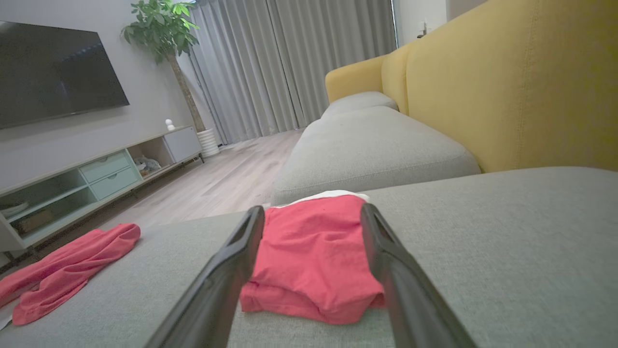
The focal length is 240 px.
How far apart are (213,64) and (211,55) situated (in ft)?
0.386

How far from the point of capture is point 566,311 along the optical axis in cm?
16.7

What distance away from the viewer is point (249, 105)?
3708 millimetres

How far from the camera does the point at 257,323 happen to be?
0.734 feet

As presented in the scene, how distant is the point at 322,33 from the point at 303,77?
0.608 meters

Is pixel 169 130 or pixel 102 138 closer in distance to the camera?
pixel 102 138

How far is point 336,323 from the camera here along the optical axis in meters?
0.201

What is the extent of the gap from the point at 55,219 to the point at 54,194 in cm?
20.7

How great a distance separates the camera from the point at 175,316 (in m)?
0.061

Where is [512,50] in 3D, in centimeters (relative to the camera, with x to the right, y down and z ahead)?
(39.4, -27.9, 44.2)

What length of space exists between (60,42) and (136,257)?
2722 mm

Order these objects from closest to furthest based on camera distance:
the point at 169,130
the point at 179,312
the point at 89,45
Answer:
the point at 179,312 → the point at 89,45 → the point at 169,130

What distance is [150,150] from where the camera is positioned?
258.6 centimetres

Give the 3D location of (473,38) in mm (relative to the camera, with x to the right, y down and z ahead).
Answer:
(410, -387, 574)

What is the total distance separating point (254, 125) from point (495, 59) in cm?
366.3

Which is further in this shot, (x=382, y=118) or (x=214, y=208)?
(x=214, y=208)

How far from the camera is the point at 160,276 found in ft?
1.091

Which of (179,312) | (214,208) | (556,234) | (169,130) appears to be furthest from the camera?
(169,130)

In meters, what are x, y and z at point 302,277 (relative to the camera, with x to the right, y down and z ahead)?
(-0.007, 0.080, 0.227)

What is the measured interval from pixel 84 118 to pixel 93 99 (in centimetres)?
18.8

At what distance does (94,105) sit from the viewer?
2.114 m

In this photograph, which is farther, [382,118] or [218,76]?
[218,76]

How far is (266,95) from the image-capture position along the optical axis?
11.857 ft
